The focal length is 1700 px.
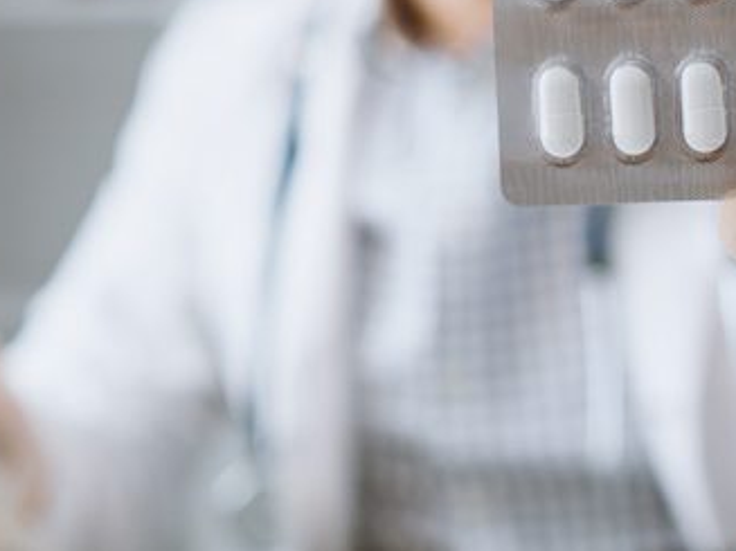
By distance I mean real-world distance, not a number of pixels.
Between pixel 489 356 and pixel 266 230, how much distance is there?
8.7 inches

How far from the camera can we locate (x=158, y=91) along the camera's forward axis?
1.68m

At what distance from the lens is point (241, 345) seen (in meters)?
1.51

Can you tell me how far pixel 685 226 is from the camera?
4.62ft

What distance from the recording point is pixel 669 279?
54.6 inches

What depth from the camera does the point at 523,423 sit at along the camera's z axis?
1.44 metres

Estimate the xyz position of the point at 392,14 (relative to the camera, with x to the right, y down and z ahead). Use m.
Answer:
(0.02, -0.24, 1.56)

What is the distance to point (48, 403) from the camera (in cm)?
137

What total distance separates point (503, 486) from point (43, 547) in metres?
0.53

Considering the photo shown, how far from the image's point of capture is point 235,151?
155 cm

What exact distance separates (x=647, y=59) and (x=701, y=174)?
0.11 ft

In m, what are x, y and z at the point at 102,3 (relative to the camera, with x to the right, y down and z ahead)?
(-0.35, -0.36, 2.23)

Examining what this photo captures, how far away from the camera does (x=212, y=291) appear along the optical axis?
1572mm

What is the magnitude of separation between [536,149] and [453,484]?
1.01m

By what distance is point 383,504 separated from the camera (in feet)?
4.83

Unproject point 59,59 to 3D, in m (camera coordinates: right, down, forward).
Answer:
(-0.45, -0.32, 2.46)

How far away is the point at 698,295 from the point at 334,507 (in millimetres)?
340

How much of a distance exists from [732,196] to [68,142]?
2.07 meters
